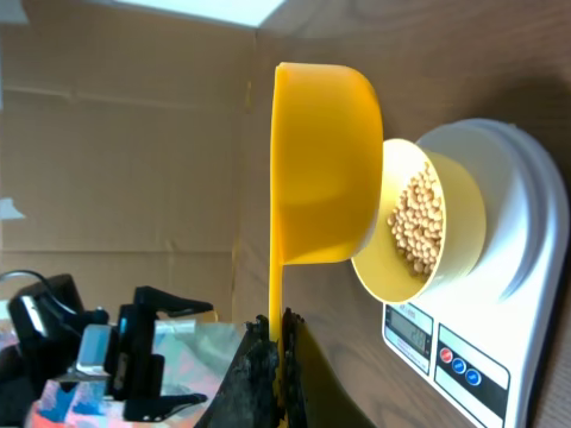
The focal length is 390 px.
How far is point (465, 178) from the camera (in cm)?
25.5
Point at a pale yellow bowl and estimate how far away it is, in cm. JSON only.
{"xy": [382, 269], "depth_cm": 31.7}
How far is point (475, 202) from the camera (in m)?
0.248
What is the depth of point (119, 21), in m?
0.915
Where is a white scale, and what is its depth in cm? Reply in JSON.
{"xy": [464, 333], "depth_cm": 28.8}
